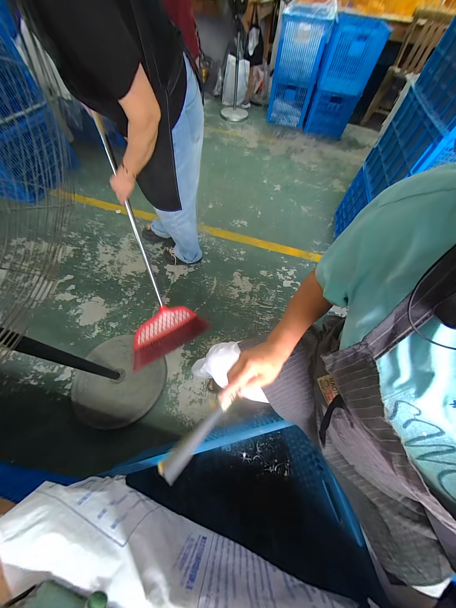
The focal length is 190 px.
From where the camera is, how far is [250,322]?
3.897 feet

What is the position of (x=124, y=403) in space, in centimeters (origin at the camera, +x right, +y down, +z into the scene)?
(-48.5, 46.4, 90.3)

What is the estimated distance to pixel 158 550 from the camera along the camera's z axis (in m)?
0.281

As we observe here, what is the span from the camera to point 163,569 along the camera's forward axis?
0.255 meters

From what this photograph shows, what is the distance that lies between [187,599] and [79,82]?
97.2 cm

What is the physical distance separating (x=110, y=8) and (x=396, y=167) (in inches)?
48.95

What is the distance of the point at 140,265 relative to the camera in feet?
4.423

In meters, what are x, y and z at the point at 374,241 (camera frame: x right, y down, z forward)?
(0.161, -0.069, 0.213)

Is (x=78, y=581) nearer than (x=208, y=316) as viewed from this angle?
Yes

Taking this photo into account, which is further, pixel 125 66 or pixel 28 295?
pixel 28 295

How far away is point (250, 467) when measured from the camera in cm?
83.1

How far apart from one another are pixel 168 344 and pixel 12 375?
0.852m

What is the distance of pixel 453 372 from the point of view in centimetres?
17.1

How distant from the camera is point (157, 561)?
0.856 ft

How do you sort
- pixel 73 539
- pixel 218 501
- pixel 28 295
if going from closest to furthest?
pixel 73 539, pixel 218 501, pixel 28 295

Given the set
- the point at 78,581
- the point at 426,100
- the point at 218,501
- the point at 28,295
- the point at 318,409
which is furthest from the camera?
the point at 28,295

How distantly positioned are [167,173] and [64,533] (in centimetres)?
104.8

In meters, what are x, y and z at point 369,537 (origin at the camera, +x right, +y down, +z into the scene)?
(0.321, 0.530, 0.439)

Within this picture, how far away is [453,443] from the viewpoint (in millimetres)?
178

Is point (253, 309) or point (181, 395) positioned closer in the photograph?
point (181, 395)

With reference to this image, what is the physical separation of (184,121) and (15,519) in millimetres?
1002

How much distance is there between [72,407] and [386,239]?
126.8 cm

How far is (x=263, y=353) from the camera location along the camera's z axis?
1.124 ft
